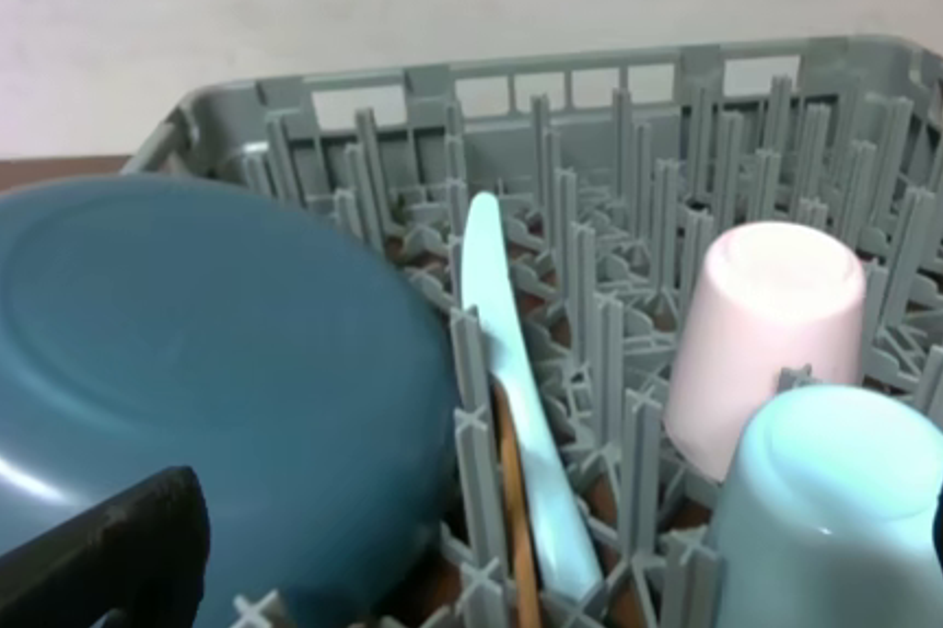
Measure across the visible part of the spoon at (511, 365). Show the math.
True size: about 15.7 cm
Edges: (468, 209), (577, 602)
Size in the image = sqrt((577 - 468)^2 + (602 - 209)^2) = 408 px
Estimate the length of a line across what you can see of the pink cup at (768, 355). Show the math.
True size: about 6.5 cm
Edges: (684, 332), (859, 380)
Size in the image = sqrt((859 - 684)^2 + (380 - 332)^2) = 181 px
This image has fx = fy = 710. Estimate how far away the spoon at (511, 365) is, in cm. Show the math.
Distance from the camera = focal length * true size / size in the image = 710 * 15.7 / 408 = 27.3 cm
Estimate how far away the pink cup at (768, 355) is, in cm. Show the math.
Distance from the camera = focal length * true size / size in the image = 710 * 6.5 / 181 = 25.5 cm
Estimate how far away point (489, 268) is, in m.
0.29
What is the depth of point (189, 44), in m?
0.56
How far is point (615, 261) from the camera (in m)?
0.41
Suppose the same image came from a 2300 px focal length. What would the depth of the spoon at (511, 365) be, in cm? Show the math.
Distance from the camera = focal length * true size / size in the image = 2300 * 15.7 / 408 = 88.5 cm
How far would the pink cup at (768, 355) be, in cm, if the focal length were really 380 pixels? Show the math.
Distance from the camera = focal length * true size / size in the image = 380 * 6.5 / 181 = 13.6 cm
